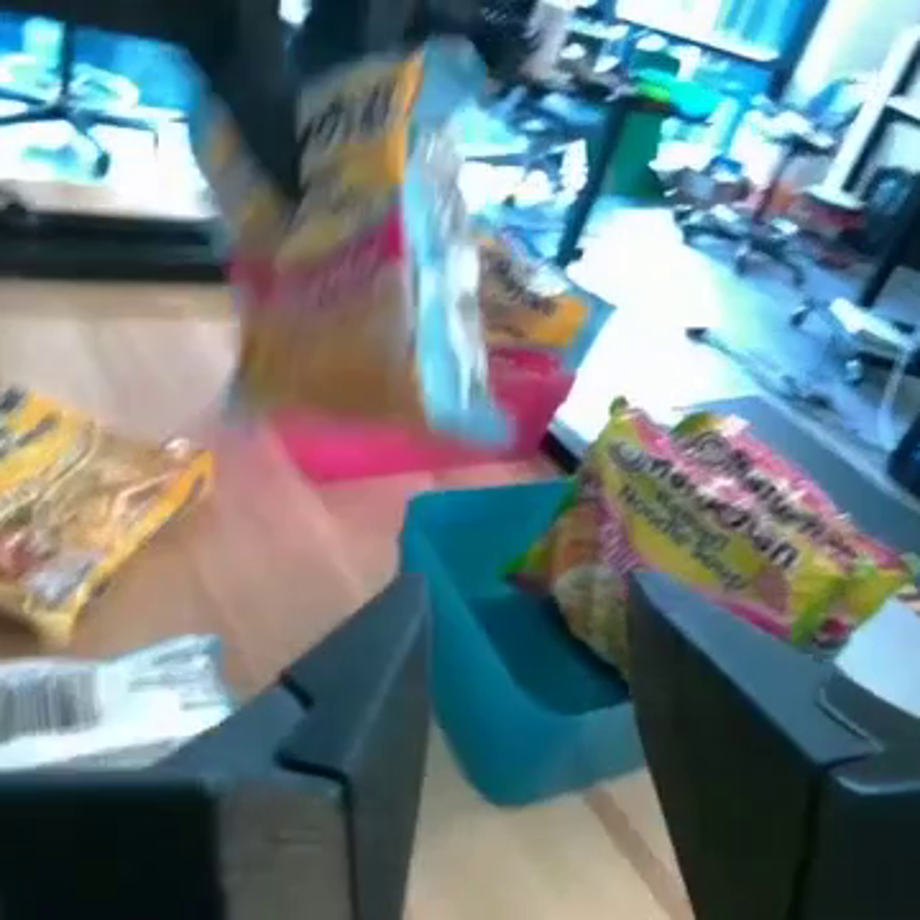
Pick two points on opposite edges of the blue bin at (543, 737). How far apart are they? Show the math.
Physical span ≈ 13.5 cm
Opposite edges: (469, 489), (558, 793)
Span in pixels = √((558 - 469)² + (793 - 489)²) = 317 px
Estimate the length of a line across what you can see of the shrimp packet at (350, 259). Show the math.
Physical span ≈ 9.8 cm
Opposite edges: (337, 70), (362, 419)
Span in pixels = √((362 - 337)² + (419 - 70)²) = 350 px
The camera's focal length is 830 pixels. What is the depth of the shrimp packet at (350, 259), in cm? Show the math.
Distance from the camera = focal length × physical span / span in pixels = 830 × 9.8 / 350 = 23.2 cm
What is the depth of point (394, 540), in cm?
43.8
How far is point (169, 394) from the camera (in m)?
0.486
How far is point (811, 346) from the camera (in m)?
3.684
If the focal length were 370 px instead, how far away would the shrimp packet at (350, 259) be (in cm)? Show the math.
Distance from the camera = focal length × physical span / span in pixels = 370 × 9.8 / 350 = 10.4 cm
